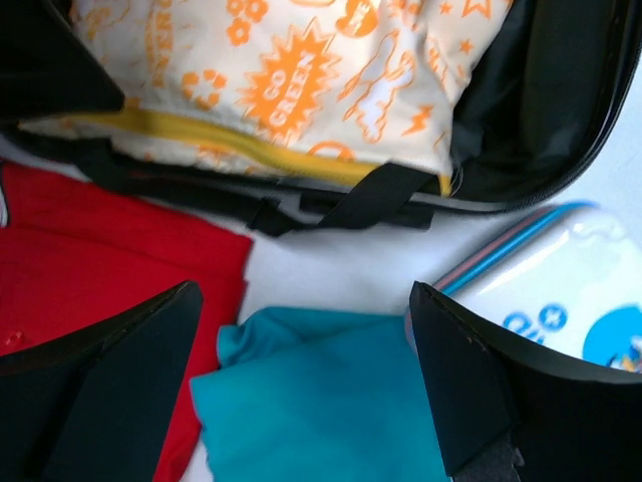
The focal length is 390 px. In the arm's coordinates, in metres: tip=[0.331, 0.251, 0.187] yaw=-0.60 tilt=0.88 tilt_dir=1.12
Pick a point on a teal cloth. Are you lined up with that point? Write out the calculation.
Teal cloth: pixel (321, 412)
Spot straight below the gripper: (351, 262)
Gap right in the picture ≈ -0.021 m
Gap up in the picture ≈ -0.118 m
Picture right, in the arm's axes = (cos(yaw), sin(yaw)) = (cos(-0.60), sin(-0.60)) = (0.825, -0.565)
Picture up, in the arm's axes = (-sin(yaw), cos(yaw)) = (0.565, 0.825)
Move = gap right * picture right + gap up * picture up = -0.021 * (0.825, -0.565) + (-0.118) * (0.565, 0.825) = (-0.084, -0.085) m
Target = tip + move = (0.331, 0.251) + (-0.084, -0.085) = (0.247, 0.166) m
Length of the move = sqrt((-0.084)^2 + (-0.085)^2) = 0.120 m
Lined up (within 0.02 m)? 0.120 >= 0.02, so no
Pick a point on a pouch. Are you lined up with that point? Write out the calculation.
Pouch: pixel (292, 70)
Spot straight below the gripper: (351, 262)
Gap right in the picture ≈ -0.028 m
Gap up in the picture ≈ 0.123 m
Picture right, in the arm's axes = (cos(yaw), sin(yaw)) = (cos(-0.60), sin(-0.60)) = (0.825, -0.565)
Picture up, in the arm's axes = (-sin(yaw), cos(yaw)) = (0.565, 0.825)
Move = gap right * picture right + gap up * picture up = -0.028 * (0.825, -0.565) + 0.123 * (0.565, 0.825) = (0.046, 0.117) m
Target = tip + move = (0.331, 0.251) + (0.046, 0.117) = (0.377, 0.368) m
Length of the move = sqrt(0.046^2 + 0.117^2) = 0.126 m
Lined up (within 0.02 m)? 0.126 >= 0.02, so no
